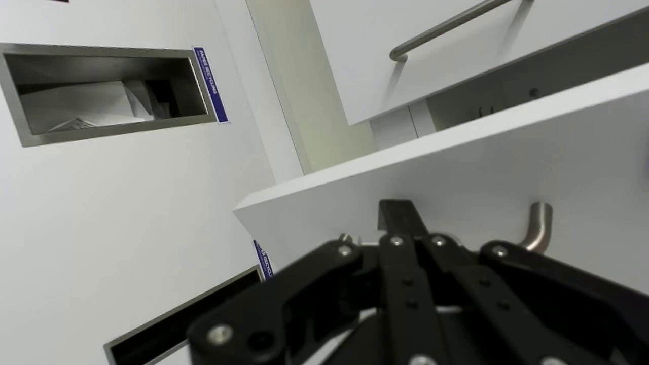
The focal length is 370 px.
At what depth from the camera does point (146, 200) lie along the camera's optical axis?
69.4 centimetres

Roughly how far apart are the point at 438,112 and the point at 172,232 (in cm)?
56.5

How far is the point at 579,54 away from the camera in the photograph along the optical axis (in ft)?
1.52

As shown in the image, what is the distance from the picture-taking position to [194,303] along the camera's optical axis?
28.49 inches

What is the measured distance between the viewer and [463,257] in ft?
0.39

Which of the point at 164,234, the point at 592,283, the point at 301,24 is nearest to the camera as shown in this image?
the point at 592,283

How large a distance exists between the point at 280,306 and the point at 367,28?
305 millimetres

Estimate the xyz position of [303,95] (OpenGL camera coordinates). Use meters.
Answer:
(-0.053, 0.200, -0.844)

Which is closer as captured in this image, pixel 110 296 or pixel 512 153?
pixel 512 153

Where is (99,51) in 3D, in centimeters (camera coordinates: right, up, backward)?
(-42.8, 24.6, -69.8)

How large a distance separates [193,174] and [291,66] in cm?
32.0

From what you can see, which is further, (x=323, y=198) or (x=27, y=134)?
(x=27, y=134)

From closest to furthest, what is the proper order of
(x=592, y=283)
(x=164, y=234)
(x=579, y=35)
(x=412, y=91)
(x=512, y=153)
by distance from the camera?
(x=592, y=283)
(x=512, y=153)
(x=579, y=35)
(x=412, y=91)
(x=164, y=234)

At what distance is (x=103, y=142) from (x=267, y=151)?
1.216ft

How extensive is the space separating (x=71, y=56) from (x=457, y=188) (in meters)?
0.78

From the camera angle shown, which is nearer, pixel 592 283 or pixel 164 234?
pixel 592 283

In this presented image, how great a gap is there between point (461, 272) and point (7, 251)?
2.180 ft

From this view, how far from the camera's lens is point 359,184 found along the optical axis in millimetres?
173

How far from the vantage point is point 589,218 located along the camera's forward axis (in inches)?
5.62

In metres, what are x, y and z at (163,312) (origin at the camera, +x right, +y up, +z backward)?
(-0.298, -0.234, -0.676)

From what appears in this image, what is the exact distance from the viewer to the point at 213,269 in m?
0.77

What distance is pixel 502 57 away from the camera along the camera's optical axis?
29.5 centimetres

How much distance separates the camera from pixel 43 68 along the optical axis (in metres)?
0.67
